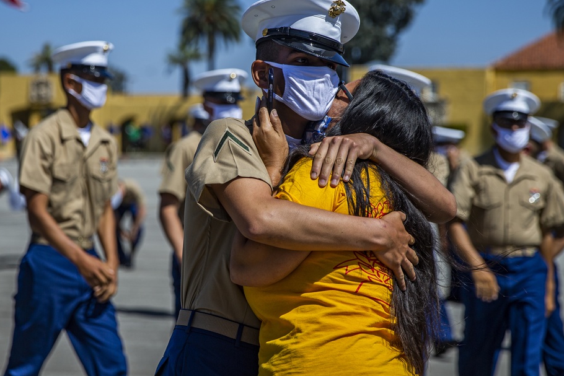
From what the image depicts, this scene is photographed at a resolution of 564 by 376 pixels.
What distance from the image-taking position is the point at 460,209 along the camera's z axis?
16.3 feet

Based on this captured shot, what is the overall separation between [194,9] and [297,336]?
60.2 m

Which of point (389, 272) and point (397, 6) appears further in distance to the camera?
point (397, 6)

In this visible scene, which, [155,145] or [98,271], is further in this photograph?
[155,145]

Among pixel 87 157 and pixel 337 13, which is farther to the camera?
pixel 87 157

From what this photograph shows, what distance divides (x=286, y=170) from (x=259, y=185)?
0.16 meters

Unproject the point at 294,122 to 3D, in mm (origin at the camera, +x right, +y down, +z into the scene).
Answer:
(39, -212, 2434)

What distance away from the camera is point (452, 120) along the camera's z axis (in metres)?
46.9

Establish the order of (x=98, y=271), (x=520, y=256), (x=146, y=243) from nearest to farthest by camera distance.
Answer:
(x=98, y=271)
(x=520, y=256)
(x=146, y=243)

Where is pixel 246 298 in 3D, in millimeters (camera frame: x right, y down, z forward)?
(-107, 332, 2259)

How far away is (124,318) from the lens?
7.85 meters

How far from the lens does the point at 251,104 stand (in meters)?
45.4

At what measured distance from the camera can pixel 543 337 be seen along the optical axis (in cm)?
503

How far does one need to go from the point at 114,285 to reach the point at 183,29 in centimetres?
5783

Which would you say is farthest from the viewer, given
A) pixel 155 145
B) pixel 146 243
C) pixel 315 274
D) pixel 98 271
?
pixel 155 145

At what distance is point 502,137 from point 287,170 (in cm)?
331

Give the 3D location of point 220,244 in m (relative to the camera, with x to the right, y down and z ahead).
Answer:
(-0.19, 0.17, 2.33)

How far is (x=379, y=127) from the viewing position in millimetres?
2290

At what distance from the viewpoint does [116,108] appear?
2070 inches

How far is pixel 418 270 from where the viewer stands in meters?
2.27

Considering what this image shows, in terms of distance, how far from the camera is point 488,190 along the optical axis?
512 centimetres

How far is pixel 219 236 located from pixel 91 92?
7.68 feet

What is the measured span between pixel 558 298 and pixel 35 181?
367 cm
